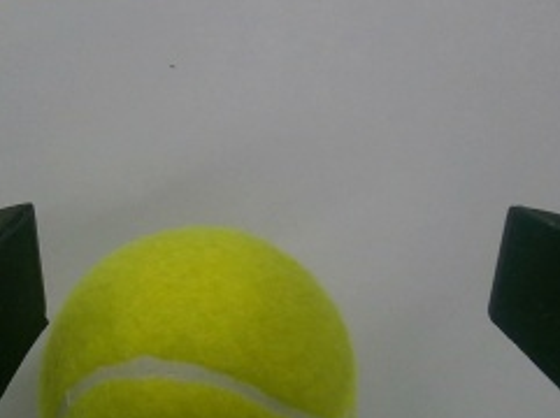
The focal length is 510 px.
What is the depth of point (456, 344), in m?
0.166
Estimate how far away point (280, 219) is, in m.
0.168
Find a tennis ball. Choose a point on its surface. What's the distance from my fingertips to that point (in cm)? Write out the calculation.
Where the fingertips would meet: at (259, 229), depth ≈ 11.2 cm
Tennis ball: at (198, 377), depth ≈ 8.1 cm
Forward = object depth - fingertip depth = 8.1 - 11.2 = -3.1 cm
Right of the fingertips ≈ -1.2 cm
Down from the fingertips ≈ 2.3 cm
Straight-line distance = √(forward² + right² + down²) = √((-3.1)² + (-1.2)² + 2.3²) = 4.0 cm
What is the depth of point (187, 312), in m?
0.086
